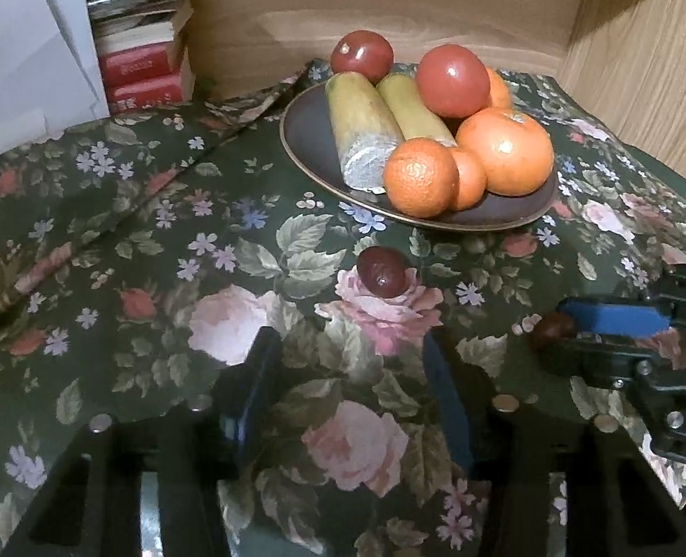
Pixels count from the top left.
Which one is farther, camera-wise: the spot at pixel [267, 529] or the spot at pixel [292, 60]? -> The spot at pixel [292, 60] sits farther back.
How far is the spot at pixel [166, 131] from where the picture was taken? -> Depth: 0.199 metres.
Can you tell if the spot at pixel [140, 200] is more than 0.3 metres away from the camera? Answer yes or no. -> No
